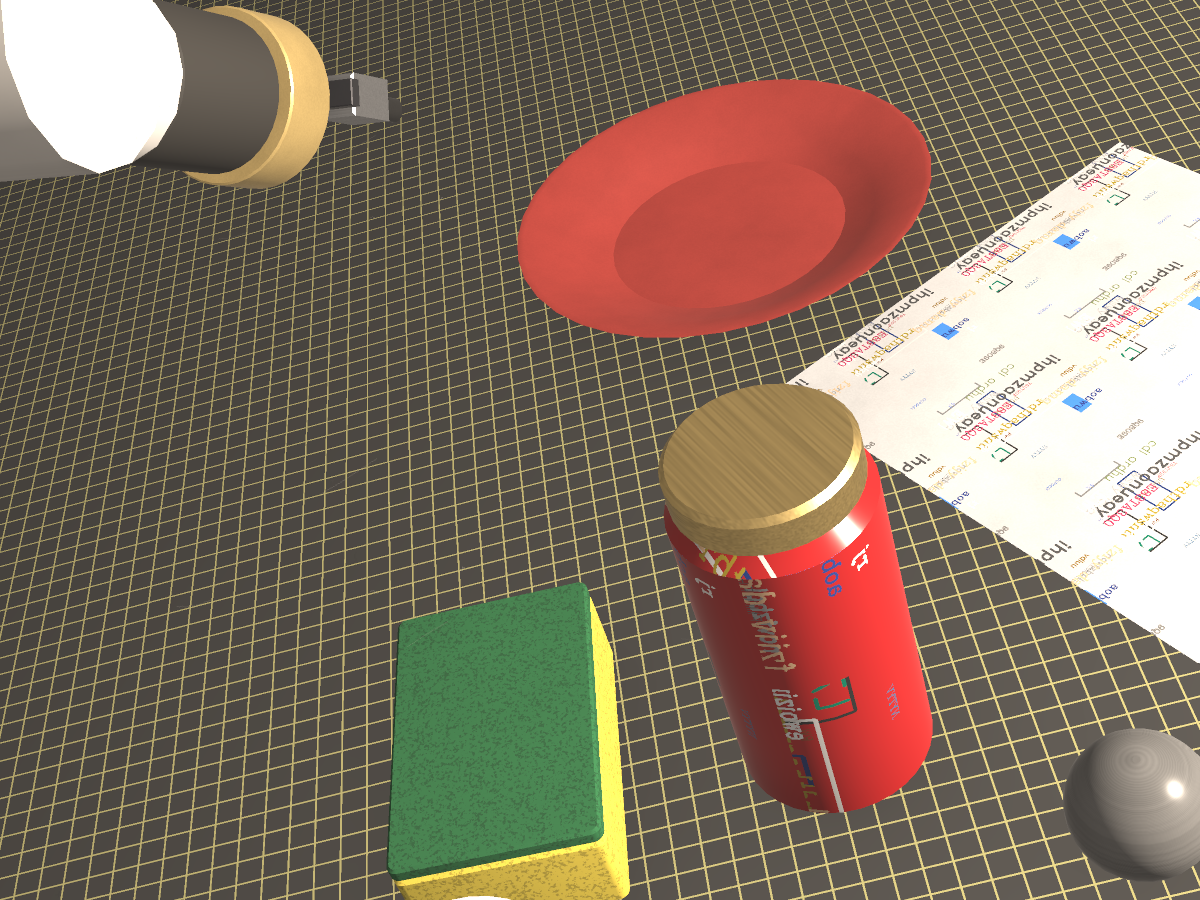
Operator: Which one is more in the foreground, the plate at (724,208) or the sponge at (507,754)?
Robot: the sponge
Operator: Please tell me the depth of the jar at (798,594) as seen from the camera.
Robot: 50.2 centimeters
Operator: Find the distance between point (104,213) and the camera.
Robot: 99.8 centimeters
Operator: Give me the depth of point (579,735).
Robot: 57.9 centimeters
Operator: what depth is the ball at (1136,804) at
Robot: 50.6 centimeters
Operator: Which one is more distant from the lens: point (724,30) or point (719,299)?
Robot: point (724,30)
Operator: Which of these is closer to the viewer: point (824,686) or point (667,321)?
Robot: point (824,686)
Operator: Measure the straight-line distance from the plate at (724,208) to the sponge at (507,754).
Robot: 34.6 centimeters
